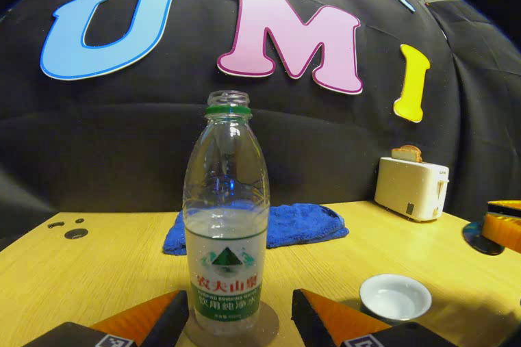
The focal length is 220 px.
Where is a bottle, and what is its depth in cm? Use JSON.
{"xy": [224, 180], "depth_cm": 12.9}
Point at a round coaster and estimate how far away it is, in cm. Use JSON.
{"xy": [239, 344], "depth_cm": 15.4}
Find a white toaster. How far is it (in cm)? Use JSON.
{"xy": [413, 181], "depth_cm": 44.6}
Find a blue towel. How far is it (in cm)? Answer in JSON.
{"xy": [304, 222], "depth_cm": 40.6}
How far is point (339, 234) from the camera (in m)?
0.38
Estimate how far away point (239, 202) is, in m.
0.13
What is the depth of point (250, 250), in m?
0.14
